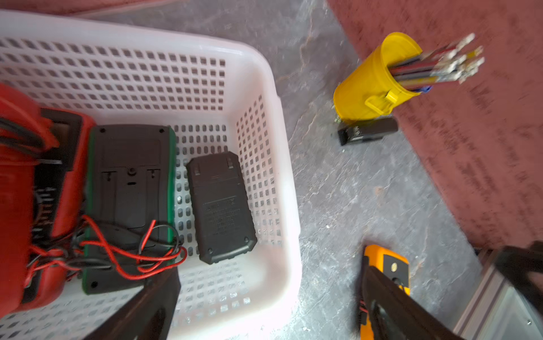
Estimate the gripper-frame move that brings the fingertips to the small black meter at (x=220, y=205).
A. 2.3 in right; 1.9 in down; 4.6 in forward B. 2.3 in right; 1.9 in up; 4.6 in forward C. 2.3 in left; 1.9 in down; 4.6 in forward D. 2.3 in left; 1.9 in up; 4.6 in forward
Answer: C
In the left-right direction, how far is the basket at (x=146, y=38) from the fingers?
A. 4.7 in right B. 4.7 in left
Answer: B
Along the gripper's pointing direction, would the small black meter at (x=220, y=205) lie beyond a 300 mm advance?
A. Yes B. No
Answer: B
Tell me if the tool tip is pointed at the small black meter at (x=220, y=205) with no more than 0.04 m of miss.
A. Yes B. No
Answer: B
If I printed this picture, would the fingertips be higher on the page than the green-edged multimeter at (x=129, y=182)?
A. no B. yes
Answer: A
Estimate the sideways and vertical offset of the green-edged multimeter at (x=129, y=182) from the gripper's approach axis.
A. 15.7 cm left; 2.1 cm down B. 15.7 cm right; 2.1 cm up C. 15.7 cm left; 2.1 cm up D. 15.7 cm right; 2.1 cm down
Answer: A
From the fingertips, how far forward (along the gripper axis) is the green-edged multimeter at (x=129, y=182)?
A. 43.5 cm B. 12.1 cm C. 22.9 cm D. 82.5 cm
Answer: B
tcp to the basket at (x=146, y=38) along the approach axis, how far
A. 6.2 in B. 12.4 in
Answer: A
